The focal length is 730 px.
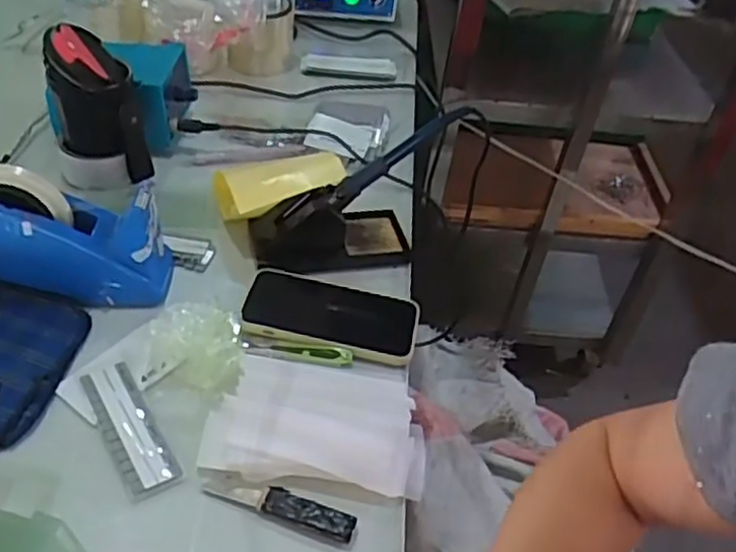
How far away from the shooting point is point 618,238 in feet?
5.272

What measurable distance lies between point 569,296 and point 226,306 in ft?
3.889

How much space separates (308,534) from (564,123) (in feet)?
3.657

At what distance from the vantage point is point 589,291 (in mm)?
1731

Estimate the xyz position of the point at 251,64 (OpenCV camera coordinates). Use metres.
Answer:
(-0.168, -0.305, 1.042)

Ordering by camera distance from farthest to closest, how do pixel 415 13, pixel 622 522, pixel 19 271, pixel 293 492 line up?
pixel 415 13 > pixel 19 271 > pixel 293 492 > pixel 622 522

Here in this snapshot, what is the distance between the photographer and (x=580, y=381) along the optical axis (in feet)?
6.059

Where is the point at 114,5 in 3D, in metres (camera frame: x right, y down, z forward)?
(-0.332, -0.354, 0.934)

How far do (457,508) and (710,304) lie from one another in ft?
2.713

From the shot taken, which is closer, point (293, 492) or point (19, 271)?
point (293, 492)

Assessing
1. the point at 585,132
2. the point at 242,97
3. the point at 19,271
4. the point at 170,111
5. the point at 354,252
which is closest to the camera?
the point at 19,271

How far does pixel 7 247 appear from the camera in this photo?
627 millimetres

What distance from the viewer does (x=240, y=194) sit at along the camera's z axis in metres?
0.721

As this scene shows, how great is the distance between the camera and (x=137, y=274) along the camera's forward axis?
0.660 m

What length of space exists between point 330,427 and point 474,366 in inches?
29.52

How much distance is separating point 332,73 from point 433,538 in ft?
2.251

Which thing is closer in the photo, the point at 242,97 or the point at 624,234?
the point at 242,97

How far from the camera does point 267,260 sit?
0.738 metres

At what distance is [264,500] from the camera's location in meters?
0.535

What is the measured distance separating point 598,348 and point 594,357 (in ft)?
0.292

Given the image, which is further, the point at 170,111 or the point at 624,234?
the point at 624,234

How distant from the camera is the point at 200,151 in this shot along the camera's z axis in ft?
2.892

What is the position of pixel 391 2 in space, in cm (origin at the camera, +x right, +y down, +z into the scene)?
(3.9, -45.9, 122.7)
